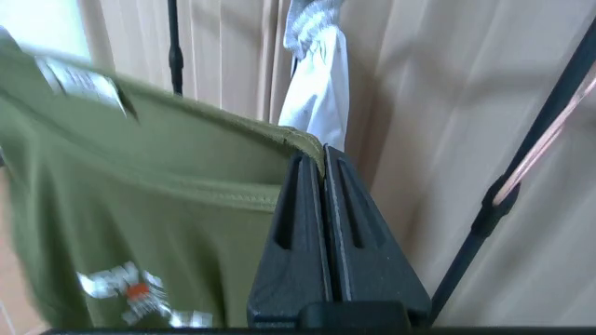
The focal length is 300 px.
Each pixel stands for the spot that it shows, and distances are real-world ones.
Question: What distance separates point column 225, row 34 from point column 425, row 183?
Answer: 621 mm

Question: What distance separates point column 417, row 59 from point column 503, row 255?
Answer: 491 mm

Question: What distance separates point column 523, row 23 from point column 529, row 289?
Answer: 586 mm

Question: I want the one farther from the camera, point column 523, row 23 or point column 225, row 34.
Answer: Point column 225, row 34

Question: Can you tell if point column 512, row 81 is more than 700 mm away from the camera? (yes/no)
Answer: No

